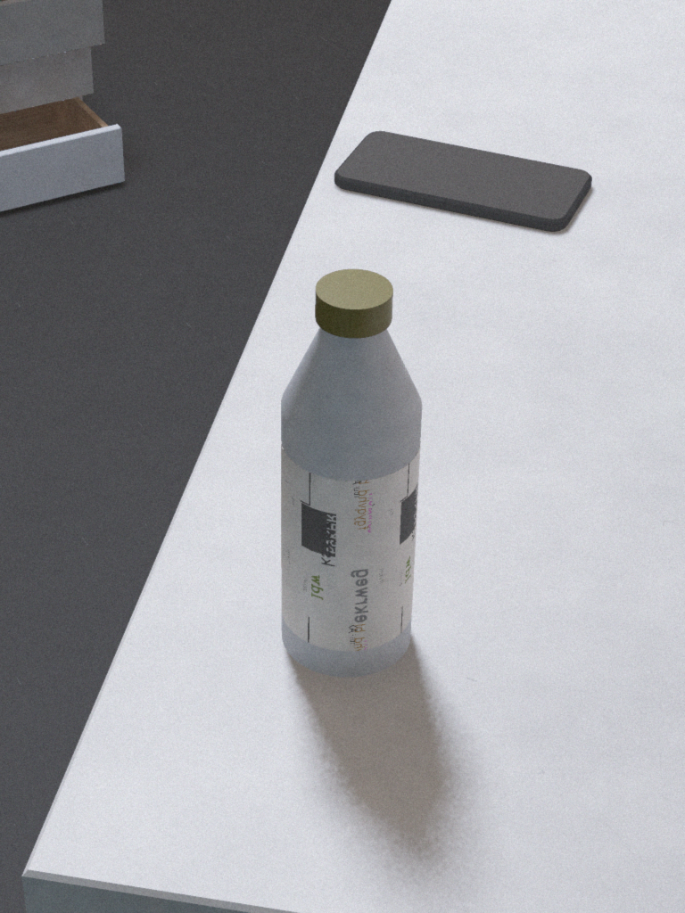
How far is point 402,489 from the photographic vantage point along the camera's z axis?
2.497 feet

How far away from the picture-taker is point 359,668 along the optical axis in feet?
2.648

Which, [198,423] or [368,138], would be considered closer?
[368,138]

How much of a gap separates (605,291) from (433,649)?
32.0 cm

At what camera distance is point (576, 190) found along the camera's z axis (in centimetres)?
114.7

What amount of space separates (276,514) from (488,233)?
0.970 ft

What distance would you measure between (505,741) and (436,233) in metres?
0.420

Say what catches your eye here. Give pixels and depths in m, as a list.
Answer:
- bottle [350, 485]: 0.749 m

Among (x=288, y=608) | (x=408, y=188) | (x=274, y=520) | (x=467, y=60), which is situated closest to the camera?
(x=288, y=608)

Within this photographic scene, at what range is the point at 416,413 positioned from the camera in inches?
29.56

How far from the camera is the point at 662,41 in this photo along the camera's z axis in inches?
52.94

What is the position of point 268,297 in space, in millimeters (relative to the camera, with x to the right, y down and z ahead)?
(-42, -89, 1058)

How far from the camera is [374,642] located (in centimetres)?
80.1

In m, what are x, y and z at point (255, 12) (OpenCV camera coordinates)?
(-0.134, -0.681, 2.915)

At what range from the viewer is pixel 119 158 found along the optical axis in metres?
2.429

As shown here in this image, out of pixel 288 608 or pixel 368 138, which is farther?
pixel 368 138

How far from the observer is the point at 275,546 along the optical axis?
2.888 ft

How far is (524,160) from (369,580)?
18.64 inches
